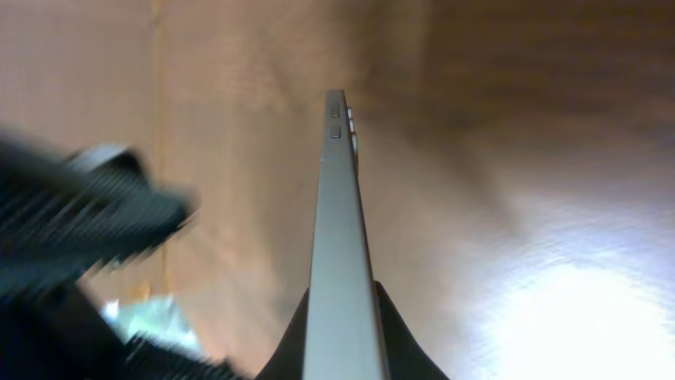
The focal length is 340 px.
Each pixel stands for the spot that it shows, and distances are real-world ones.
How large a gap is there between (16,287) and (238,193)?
14.13 inches

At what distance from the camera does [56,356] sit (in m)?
0.124

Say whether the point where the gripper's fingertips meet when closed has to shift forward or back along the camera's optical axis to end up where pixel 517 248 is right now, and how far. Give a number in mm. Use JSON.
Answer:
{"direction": "forward", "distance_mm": 75}

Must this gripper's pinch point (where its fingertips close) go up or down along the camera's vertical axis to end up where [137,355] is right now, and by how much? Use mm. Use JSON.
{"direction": "down", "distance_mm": 43}

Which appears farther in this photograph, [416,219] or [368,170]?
[368,170]

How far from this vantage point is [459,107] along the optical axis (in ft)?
0.617

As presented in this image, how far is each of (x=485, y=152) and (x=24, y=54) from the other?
28.44 inches

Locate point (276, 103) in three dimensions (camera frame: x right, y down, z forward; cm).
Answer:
(-5.6, -8.3, 33.5)

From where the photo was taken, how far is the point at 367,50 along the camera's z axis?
237mm

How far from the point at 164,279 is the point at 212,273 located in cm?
32.4

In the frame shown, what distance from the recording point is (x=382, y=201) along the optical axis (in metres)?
0.238

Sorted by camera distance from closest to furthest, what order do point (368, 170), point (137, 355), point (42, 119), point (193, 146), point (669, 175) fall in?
1. point (669, 175)
2. point (137, 355)
3. point (368, 170)
4. point (193, 146)
5. point (42, 119)

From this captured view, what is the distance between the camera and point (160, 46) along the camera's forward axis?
639 mm

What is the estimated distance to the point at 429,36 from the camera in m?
0.199

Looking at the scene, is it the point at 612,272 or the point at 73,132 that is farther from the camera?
the point at 73,132

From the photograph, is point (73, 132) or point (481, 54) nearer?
point (481, 54)

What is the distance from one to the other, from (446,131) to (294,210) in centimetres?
17.4

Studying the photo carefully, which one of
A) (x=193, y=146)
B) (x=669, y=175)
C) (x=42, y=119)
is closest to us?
(x=669, y=175)

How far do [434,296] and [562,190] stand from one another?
0.097 m

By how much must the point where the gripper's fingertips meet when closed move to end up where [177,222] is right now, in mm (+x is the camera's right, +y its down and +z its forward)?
(-36, -27, -17)

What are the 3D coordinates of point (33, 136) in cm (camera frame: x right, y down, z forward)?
(-51.7, -8.9, 58.2)

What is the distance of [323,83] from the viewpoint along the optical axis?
0.909ft

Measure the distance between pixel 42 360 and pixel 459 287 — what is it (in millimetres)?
192

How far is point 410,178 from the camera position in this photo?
0.218 m

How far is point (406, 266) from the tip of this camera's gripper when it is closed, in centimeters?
14.1

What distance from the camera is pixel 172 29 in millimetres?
579

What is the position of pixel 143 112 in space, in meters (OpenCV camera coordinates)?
(-0.374, -0.149, 0.667)
